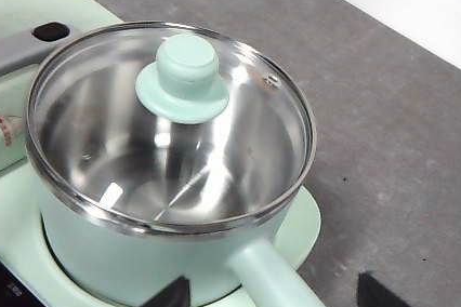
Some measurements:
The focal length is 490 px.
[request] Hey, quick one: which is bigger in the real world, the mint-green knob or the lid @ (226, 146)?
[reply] The lid.
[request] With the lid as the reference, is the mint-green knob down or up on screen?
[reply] Up.
